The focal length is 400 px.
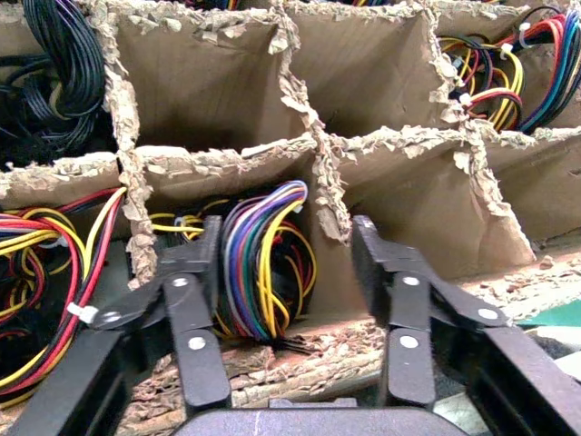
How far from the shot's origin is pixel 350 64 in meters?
0.264

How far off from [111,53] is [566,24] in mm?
239

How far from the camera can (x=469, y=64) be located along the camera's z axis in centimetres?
26.7

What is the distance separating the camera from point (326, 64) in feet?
0.854

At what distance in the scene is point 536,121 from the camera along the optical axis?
251 mm

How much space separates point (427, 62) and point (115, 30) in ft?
0.561

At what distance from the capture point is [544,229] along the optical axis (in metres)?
0.287

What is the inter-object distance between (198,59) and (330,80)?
0.098 m

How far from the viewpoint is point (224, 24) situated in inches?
8.00

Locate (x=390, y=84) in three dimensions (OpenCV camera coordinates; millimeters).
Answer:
(65, -88, 267)

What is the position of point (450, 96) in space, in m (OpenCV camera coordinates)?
(0.089, -0.068, 0.230)

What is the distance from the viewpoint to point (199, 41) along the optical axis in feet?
0.678

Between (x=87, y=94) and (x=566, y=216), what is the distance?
295 mm

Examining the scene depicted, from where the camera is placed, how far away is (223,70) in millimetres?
230

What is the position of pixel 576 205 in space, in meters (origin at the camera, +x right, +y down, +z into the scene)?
(0.182, -0.008, 0.265)

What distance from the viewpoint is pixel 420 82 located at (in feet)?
0.798
